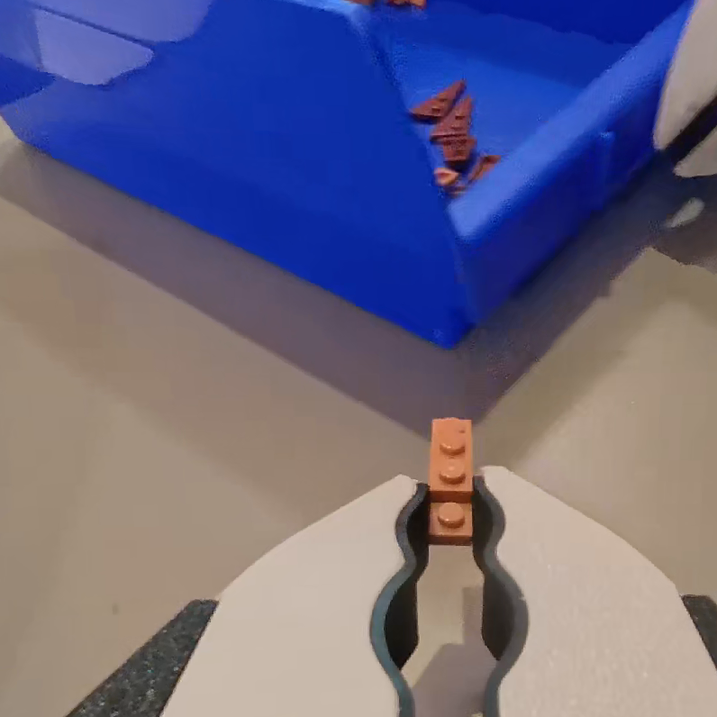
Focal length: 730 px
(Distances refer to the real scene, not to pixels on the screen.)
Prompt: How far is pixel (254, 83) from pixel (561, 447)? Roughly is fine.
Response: 5 in

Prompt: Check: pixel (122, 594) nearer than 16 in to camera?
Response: yes

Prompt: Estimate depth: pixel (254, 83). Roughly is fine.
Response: 8 in

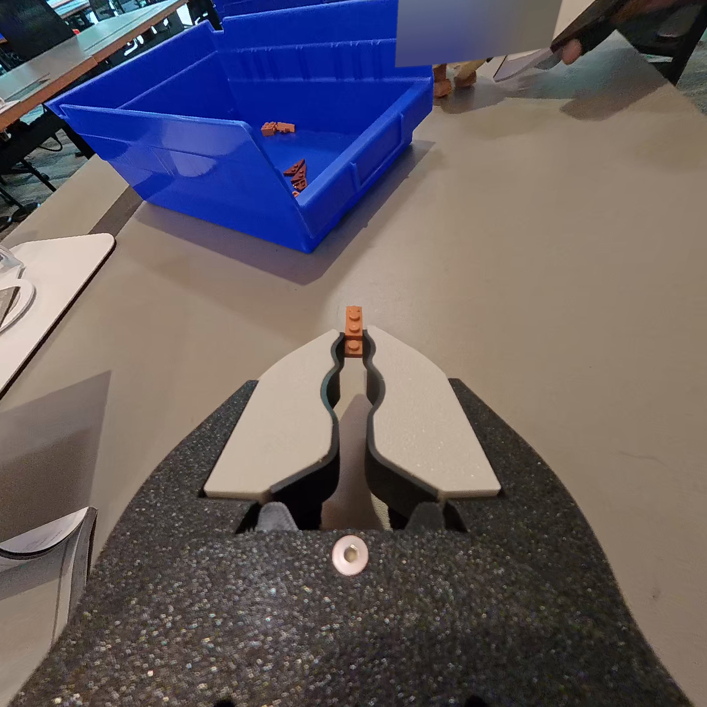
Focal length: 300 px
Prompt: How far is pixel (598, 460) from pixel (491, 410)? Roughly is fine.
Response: 4 in

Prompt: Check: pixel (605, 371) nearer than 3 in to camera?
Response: no

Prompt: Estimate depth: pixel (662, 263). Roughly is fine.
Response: 7 in

